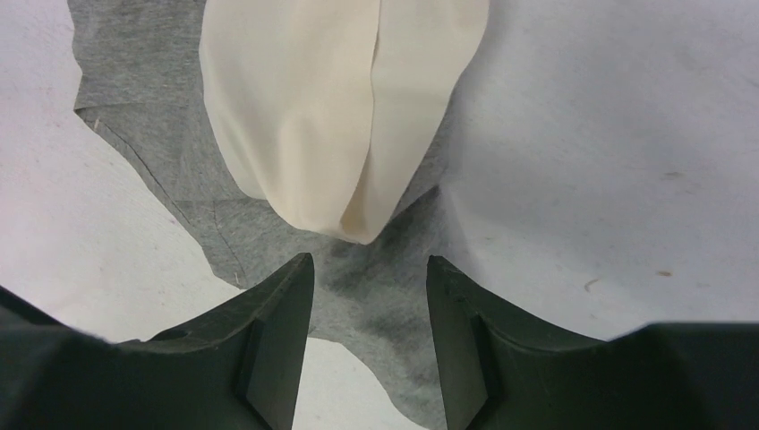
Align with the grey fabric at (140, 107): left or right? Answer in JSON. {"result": "left"}
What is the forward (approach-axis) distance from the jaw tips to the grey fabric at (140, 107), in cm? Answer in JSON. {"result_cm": 8.6}
